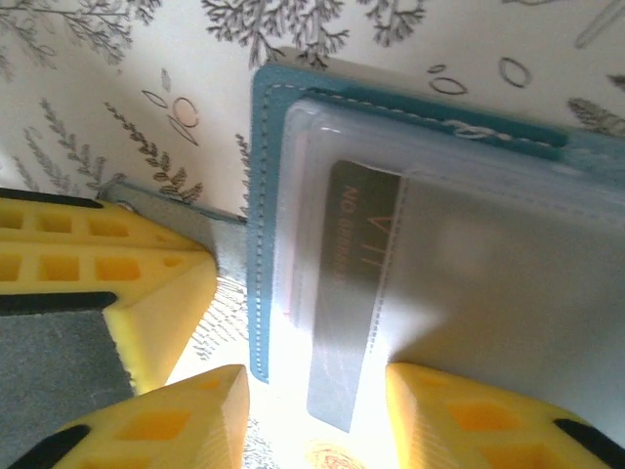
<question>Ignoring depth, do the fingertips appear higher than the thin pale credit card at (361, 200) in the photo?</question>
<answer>No.</answer>
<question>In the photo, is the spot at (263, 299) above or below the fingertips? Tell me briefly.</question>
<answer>The spot at (263, 299) appears above the fingertips in the photo.</answer>
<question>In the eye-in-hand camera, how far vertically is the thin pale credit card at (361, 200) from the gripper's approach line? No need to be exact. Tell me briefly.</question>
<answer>Offset is 4 cm up.</answer>
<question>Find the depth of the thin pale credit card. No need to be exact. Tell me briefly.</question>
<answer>Somewhere near 8 cm.</answer>
